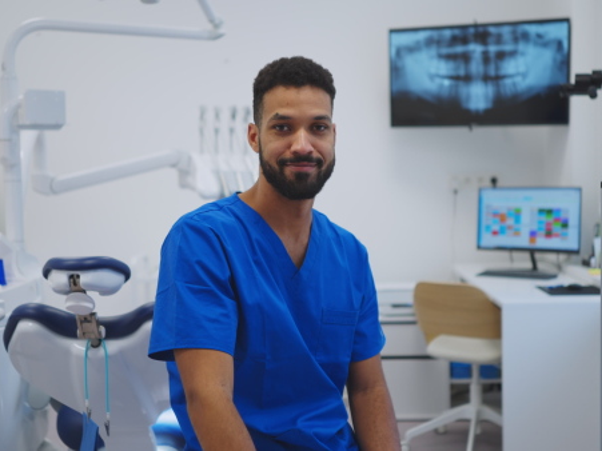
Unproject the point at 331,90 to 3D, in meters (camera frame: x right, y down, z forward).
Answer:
(0.06, -0.26, 1.46)

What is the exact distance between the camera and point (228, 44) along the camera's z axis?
4.13m

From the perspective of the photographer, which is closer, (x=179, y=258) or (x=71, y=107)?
(x=179, y=258)

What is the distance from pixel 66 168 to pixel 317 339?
3031mm

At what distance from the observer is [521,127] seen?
405cm

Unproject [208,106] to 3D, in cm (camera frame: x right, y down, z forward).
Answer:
(-50, -65, 412)

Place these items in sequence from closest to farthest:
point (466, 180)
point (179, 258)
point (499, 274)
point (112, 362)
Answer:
point (179, 258)
point (112, 362)
point (499, 274)
point (466, 180)

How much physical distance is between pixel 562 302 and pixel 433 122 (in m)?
1.32

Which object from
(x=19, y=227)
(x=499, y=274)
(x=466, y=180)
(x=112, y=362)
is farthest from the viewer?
(x=466, y=180)

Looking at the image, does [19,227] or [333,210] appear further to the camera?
[333,210]

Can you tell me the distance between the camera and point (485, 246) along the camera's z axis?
3601 mm

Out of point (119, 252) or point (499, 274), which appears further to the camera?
point (119, 252)

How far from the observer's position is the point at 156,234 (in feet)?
13.6

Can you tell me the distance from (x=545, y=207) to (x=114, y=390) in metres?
2.37

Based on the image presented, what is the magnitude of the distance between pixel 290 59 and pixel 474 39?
8.32ft

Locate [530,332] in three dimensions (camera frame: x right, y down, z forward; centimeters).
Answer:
(86, 40, 286)

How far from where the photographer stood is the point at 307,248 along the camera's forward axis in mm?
1522

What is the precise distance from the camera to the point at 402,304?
3619 millimetres

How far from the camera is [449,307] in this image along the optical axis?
121 inches

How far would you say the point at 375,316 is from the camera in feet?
5.29

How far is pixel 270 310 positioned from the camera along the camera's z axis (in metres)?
1.38

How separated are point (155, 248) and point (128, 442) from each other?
8.13 feet

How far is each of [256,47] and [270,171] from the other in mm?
2827
